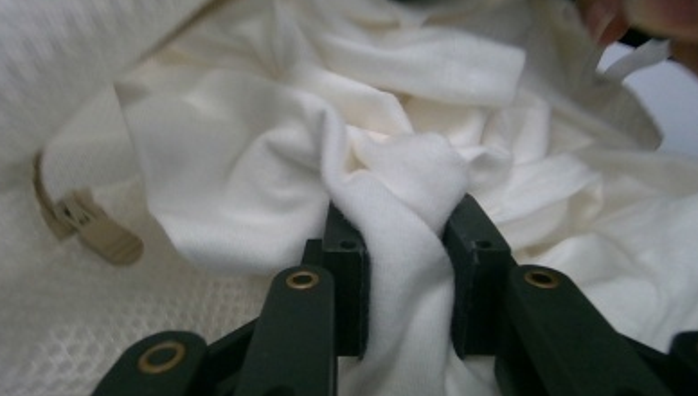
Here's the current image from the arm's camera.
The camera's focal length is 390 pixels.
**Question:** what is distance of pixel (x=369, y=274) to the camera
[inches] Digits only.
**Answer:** 3

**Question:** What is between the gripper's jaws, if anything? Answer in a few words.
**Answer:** A fold of white cloth

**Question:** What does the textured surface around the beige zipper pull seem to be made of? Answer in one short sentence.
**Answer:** It seems to be made of a white mesh fabric.

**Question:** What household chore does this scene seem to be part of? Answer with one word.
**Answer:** Laundry

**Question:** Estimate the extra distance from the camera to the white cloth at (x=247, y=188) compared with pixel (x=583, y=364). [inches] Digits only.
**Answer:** 2

